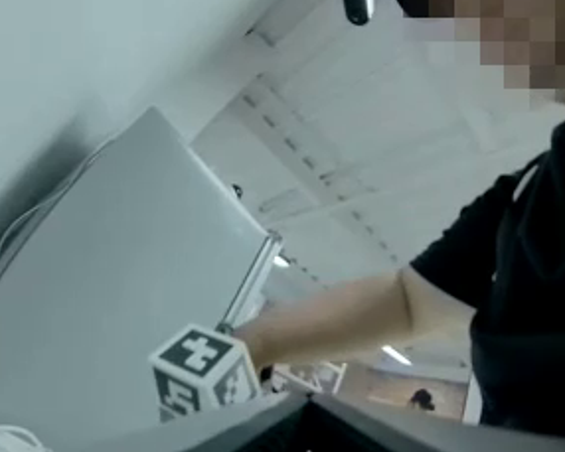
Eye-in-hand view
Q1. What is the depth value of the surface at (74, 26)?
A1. About 330 mm

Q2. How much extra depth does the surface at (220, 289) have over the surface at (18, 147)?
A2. About 318 mm

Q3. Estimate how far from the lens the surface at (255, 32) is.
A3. About 1712 mm

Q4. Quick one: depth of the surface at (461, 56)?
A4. About 1275 mm

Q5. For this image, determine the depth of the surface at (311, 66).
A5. About 1777 mm

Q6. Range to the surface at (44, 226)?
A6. About 460 mm

